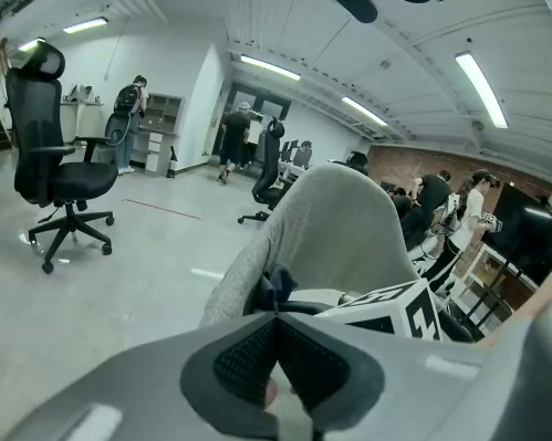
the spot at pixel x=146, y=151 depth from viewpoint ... 90 inches.
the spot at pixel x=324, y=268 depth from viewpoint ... 13 inches.
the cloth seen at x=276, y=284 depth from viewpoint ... 8 inches.
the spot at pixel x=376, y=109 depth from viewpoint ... 125 inches.
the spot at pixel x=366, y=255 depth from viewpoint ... 14 inches.
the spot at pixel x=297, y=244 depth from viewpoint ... 11 inches.
